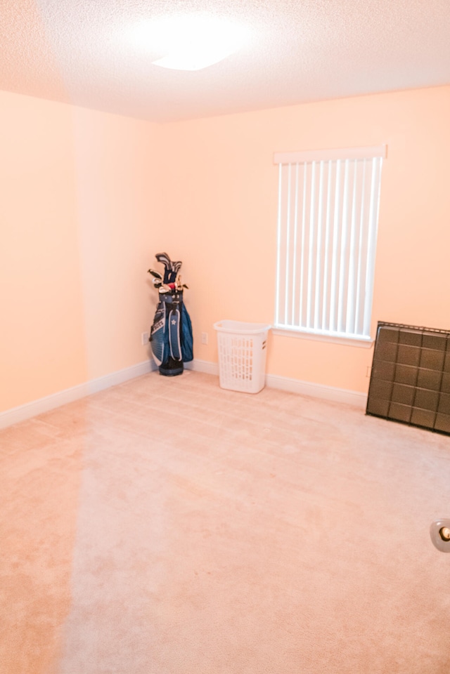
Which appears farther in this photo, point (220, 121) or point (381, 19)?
point (220, 121)

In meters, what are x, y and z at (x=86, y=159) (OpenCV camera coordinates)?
(-1.09, -1.41, 3.74)

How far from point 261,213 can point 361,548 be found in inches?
107

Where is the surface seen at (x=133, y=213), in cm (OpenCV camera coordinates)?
(-83, -111, 425)

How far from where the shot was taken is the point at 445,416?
10.6 ft

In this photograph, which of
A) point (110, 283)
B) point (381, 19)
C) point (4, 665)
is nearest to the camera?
point (4, 665)

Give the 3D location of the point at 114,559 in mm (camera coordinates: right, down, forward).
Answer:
(-486, 980, 2076)

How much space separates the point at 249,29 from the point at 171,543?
2342mm

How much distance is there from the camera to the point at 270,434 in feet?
10.7

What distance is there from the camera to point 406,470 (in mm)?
2801

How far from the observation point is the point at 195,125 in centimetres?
414

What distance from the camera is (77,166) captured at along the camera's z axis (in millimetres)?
3682

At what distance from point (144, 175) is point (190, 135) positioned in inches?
21.2

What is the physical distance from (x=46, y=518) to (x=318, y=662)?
144 cm

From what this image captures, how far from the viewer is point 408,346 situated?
332 cm

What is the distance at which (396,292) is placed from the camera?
11.3 feet

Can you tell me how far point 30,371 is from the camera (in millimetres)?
3531

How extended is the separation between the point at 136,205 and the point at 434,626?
147 inches

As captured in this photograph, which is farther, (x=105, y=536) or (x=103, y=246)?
(x=103, y=246)

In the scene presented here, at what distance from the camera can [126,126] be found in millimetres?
4027

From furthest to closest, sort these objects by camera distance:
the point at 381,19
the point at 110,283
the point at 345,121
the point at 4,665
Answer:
the point at 110,283, the point at 345,121, the point at 381,19, the point at 4,665

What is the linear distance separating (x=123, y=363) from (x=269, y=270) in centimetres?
158

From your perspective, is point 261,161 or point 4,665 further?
point 261,161
